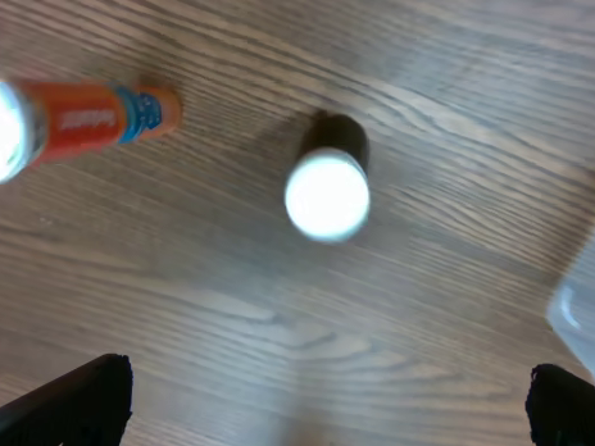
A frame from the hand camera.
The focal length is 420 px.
Query: Vertical misalignment, gripper frame, to the white cap at pixel [328, 190]: how much and which way?
(A) up 2.3 cm
(B) down 2.3 cm
Result: A
Query: In the direction the gripper is pointing, how far off is the white cap at pixel [328, 190]?
(A) 12.4 cm
(B) 6.2 cm
(C) 48.7 cm
(D) 24.6 cm
Result: B
